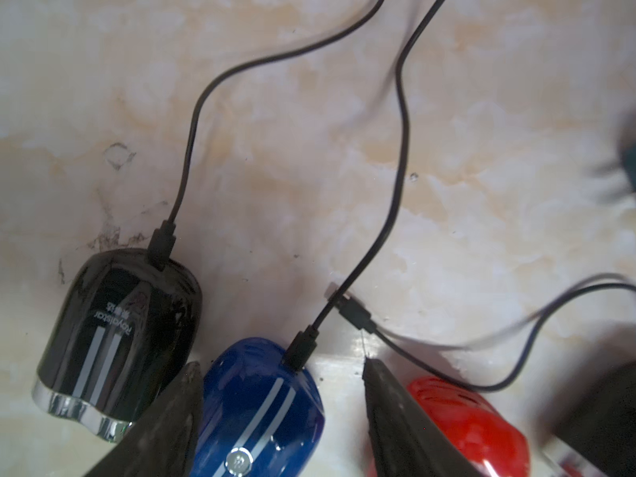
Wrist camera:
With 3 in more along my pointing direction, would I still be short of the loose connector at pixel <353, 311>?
no

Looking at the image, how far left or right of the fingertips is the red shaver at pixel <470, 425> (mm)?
right: 74 mm

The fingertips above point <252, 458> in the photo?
yes

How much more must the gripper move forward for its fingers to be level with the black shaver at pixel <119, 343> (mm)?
10 mm

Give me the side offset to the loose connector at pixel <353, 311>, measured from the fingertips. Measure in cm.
right: 3.5 cm

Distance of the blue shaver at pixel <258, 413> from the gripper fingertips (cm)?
1.7 cm

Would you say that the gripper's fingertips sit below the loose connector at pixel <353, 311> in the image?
yes

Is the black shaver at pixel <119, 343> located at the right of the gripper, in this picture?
no

